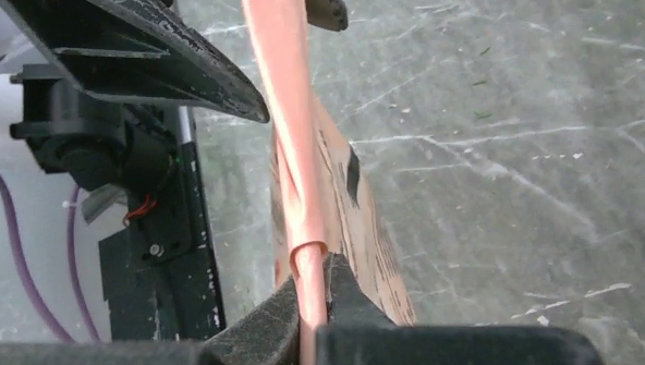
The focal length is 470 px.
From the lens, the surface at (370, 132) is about 43 centimeters away.
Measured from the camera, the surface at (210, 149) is 49 centimeters away.
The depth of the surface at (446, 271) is 37 centimeters.
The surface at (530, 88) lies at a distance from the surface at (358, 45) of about 16 centimeters.
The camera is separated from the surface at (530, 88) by 38 centimeters.
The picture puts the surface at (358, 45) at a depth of 46 centimeters.
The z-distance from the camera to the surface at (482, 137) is 39 centimeters.
